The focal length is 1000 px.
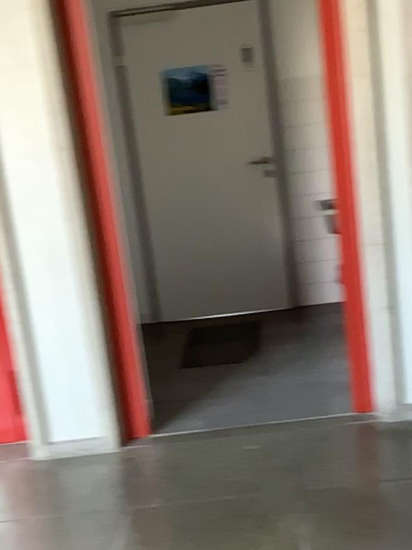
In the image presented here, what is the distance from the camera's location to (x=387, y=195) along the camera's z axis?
432 cm

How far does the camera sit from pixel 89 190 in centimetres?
444

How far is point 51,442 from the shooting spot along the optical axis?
4.55 m

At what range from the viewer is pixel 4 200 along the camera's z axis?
4466 mm

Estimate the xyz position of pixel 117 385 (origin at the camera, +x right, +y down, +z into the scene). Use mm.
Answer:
(-401, 501, 4552)

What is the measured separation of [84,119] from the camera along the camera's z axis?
4392mm

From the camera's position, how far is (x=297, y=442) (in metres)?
4.32

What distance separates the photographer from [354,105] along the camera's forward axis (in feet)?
13.9

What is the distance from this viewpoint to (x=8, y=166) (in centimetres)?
437

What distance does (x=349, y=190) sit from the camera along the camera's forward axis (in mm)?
4326
